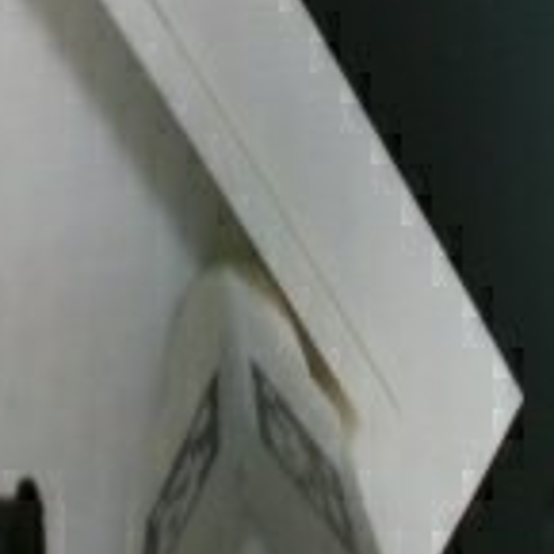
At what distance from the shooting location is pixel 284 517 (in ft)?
0.250

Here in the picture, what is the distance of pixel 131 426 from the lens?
0.150m

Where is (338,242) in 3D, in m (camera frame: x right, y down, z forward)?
(0.013, -0.004, 0.125)

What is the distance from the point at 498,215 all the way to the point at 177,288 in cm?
8.4

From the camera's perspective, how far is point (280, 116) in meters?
0.120

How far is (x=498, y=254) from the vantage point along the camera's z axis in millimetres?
161

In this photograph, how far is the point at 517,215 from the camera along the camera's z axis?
16.1 centimetres

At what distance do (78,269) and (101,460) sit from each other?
1.10 inches

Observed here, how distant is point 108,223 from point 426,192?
3.15 inches

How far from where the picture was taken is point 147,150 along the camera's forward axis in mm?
142

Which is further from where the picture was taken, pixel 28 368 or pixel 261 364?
pixel 28 368

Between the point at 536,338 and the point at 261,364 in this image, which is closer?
the point at 261,364

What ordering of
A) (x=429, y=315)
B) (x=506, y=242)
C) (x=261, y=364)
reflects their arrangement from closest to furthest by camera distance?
(x=261, y=364) → (x=429, y=315) → (x=506, y=242)

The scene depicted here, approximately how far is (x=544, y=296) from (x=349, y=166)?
0.072 m

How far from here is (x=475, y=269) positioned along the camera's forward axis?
16.1 cm

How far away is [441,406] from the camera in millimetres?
134

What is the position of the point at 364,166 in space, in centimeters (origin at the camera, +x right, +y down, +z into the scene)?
(1.8, -1.3, 12.4)

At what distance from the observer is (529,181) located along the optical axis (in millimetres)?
160

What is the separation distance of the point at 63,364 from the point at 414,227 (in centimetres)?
8.5

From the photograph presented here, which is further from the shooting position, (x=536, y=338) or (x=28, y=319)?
(x=536, y=338)

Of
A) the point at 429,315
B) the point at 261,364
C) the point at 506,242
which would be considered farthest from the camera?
the point at 506,242

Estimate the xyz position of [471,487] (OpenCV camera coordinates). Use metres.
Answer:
(0.043, 0.026, 0.138)
